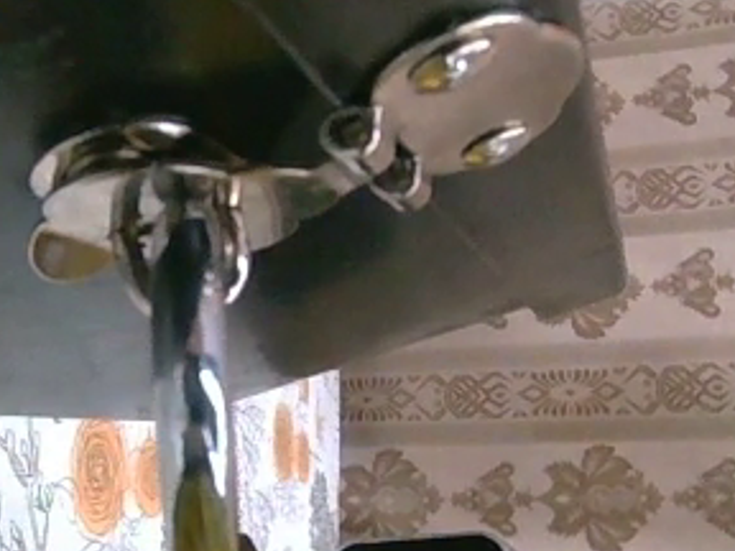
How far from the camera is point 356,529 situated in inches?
26.52

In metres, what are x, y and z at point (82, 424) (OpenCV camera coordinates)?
(-0.084, 0.044, 0.283)

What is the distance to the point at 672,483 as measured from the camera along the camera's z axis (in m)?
0.65

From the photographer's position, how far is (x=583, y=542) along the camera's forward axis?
2.130 feet

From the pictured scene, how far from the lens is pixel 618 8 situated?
2.546ft

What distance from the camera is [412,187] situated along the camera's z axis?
82 millimetres

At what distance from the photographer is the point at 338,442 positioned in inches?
27.41

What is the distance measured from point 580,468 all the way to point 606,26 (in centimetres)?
32.9

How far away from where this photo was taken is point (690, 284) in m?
0.70

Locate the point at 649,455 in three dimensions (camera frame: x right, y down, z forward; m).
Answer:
(0.177, 0.115, 0.662)

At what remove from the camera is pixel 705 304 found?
27.13 inches

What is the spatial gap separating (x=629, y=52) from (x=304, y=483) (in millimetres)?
418

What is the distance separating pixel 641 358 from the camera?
2.244 feet

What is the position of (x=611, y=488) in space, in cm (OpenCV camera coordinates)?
(15.3, 13.6, 65.8)
